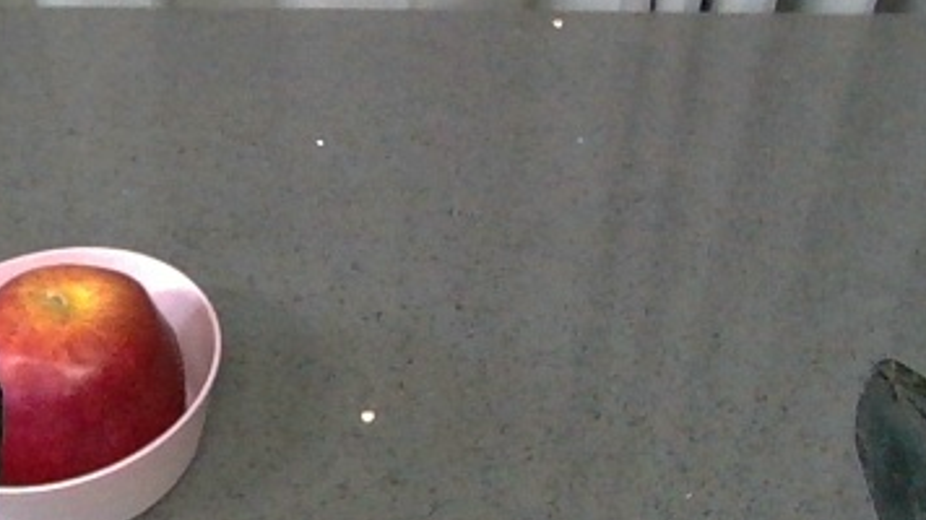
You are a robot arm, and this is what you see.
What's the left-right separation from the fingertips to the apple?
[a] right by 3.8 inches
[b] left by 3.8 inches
b
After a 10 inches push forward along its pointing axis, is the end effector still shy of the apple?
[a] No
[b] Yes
a
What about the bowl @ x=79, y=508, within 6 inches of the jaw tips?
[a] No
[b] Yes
a
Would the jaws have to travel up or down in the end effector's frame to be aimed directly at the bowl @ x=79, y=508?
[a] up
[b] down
b
